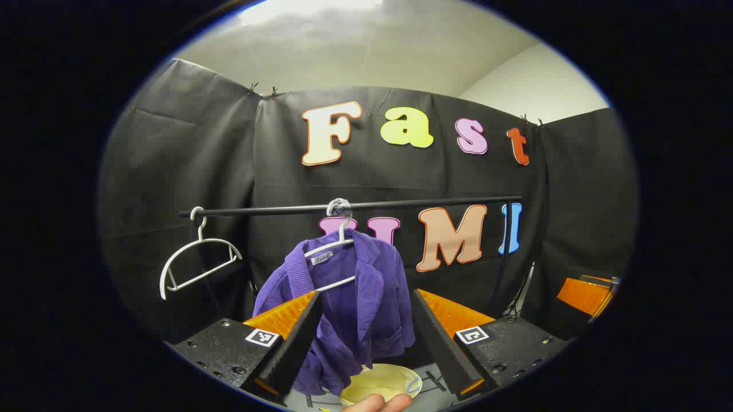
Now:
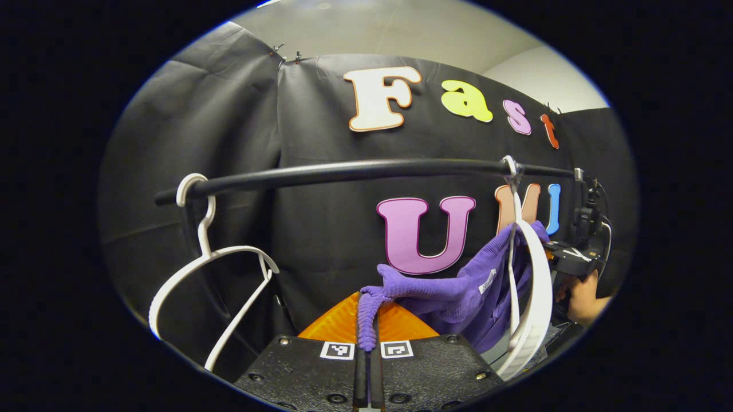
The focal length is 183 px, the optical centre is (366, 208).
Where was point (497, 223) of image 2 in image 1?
[424, 240]
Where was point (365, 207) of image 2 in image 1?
[311, 221]
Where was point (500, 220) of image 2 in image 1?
[426, 238]
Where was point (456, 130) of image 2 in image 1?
[390, 159]
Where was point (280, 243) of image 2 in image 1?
[253, 244]
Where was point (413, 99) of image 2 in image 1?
[352, 135]
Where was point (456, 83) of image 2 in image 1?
[401, 110]
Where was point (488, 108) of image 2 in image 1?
[429, 132]
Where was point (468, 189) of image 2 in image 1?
[394, 211]
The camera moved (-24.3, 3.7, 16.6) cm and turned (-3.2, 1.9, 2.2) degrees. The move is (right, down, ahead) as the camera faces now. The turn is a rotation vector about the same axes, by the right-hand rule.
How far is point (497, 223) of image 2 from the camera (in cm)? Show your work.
Same point in image 1: (424, 240)
Lens distortion: too large to triangulate
Estimated depth ~ 52.0 cm
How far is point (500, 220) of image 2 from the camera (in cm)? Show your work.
Same point in image 1: (426, 238)
Lens distortion: too large to triangulate
Estimated depth ~ 50.8 cm
